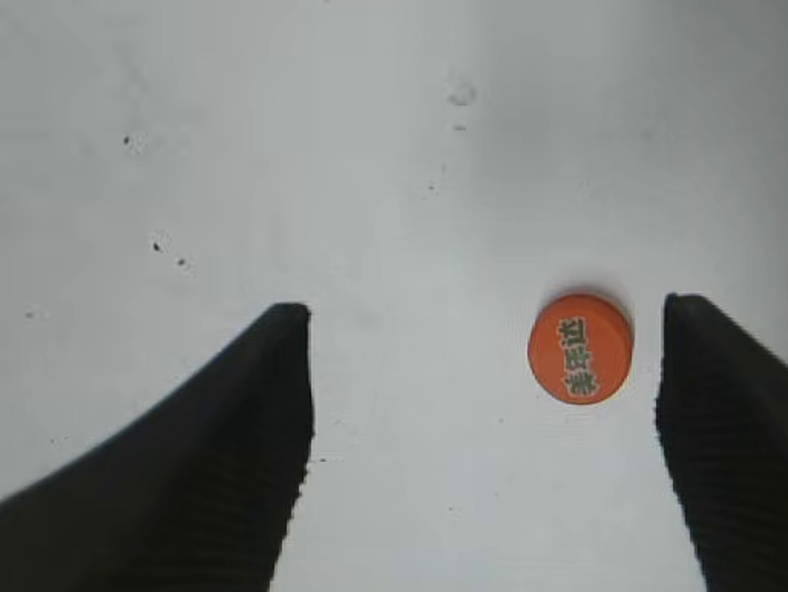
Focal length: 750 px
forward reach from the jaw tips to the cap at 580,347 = 68 mm.
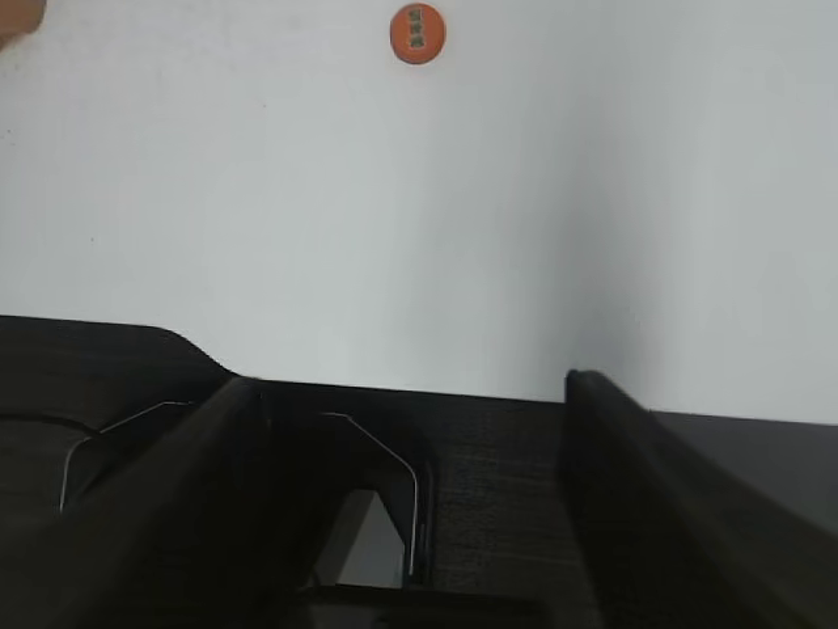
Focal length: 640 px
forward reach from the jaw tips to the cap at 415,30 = 262 mm.
